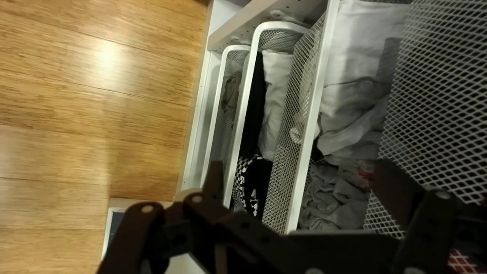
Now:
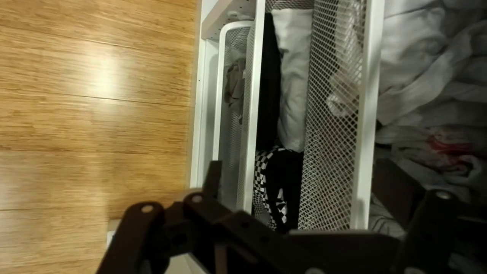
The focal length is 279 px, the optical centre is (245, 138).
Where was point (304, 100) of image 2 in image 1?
[279, 123]
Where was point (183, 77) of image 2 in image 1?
[187, 80]
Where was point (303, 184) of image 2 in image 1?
[270, 188]
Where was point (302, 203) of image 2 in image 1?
[267, 202]
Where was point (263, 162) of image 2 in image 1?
[244, 166]
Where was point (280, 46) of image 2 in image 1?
[266, 79]
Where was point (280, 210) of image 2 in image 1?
[252, 205]
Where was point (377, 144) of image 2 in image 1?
[330, 164]
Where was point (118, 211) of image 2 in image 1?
[118, 190]
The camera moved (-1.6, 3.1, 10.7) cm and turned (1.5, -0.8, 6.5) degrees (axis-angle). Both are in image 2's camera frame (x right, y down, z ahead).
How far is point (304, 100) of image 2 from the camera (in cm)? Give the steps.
In image 1: (279, 123)
Lens distortion: small
With the camera's turn undone = (279, 123) rotated by (-1.5, 0.8, -6.5) degrees = (281, 126)
Parallax in y = 126 - 100 = 26 px
Pixels from centre = 126 - 138 = -12 px
Depth = (focal length * move down - pixels from centre * move ahead) / parallax = (279 * 3.1 - (-12) * 10.7) / 26 = (864.9 - (-128.4)) / 26 = 993.3 / 26 = 38.2 cm
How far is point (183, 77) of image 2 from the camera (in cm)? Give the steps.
In image 1: (187, 80)
Lens distortion: small
With the camera's turn undone = (187, 80) rotated by (-1.5, 0.8, -6.5) degrees = (186, 94)
Parallax in y = 94 - 77 = 17 px
Pixels from centre = 94 - 138 = -44 px
Depth = (focal length * move down - pixels from centre * move ahead) / parallax = (279 * 3.1 - (-44) * 10.7) / 17 = (864.9 - (-470.8)) / 17 = 1335.7 / 17 = 78.6 cm
